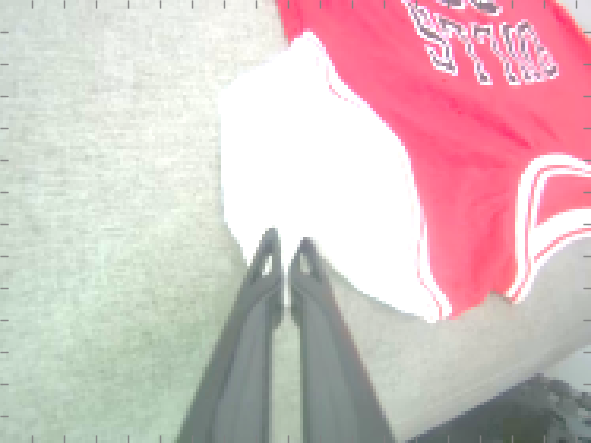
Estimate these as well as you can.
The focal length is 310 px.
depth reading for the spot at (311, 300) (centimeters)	7.4
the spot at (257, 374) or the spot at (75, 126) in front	spot at (257, 374)
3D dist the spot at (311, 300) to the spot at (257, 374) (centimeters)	2.1
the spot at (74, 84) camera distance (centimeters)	13.5
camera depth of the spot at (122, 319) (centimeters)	11.9
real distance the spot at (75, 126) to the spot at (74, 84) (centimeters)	2.2
